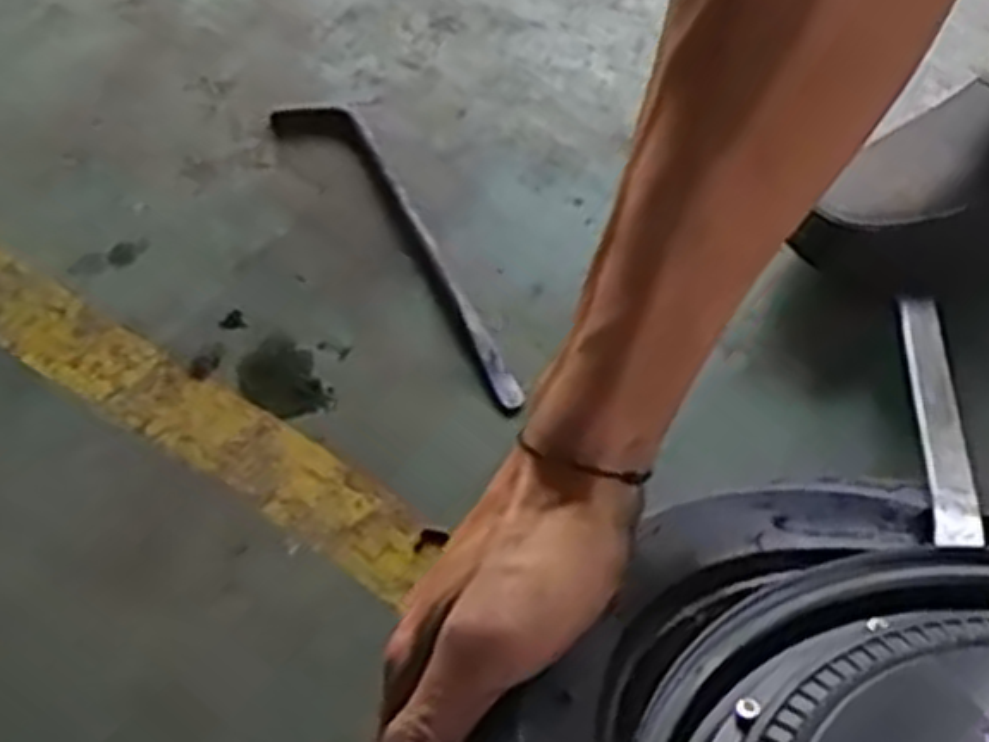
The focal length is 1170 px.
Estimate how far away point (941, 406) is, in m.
0.543
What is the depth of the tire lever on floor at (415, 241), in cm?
69.9
